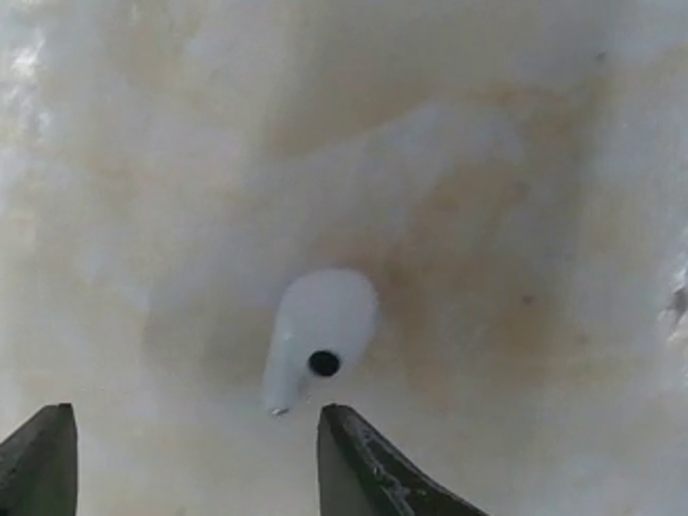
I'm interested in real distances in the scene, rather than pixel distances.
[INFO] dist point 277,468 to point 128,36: 8 centimetres
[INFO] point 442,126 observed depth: 14 centimetres
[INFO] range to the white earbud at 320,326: 16 centimetres
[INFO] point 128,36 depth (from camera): 15 centimetres
